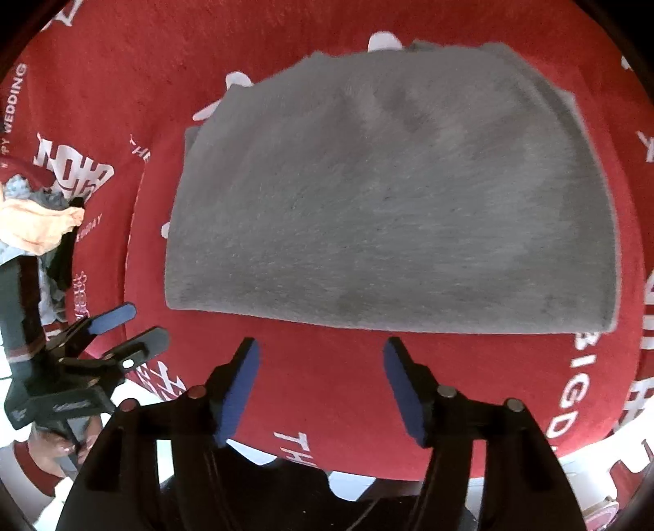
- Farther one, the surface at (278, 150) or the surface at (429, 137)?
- The surface at (278, 150)
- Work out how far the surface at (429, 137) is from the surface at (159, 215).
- Approx. 360 mm
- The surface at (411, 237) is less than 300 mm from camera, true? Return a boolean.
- True
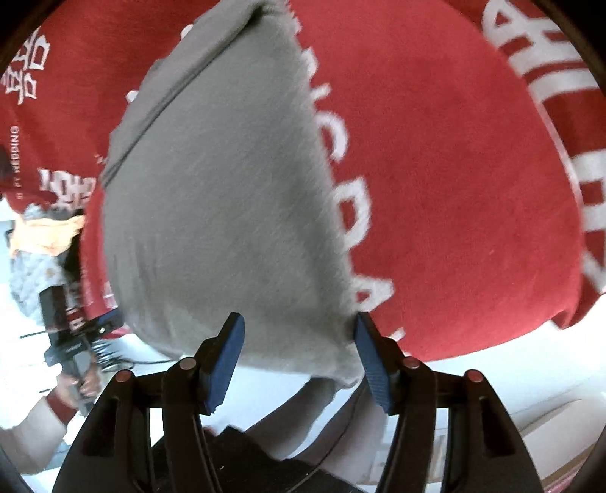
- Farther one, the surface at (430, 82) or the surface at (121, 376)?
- The surface at (430, 82)
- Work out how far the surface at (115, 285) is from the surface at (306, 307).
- Approx. 339 mm
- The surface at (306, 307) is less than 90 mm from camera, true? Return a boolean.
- False
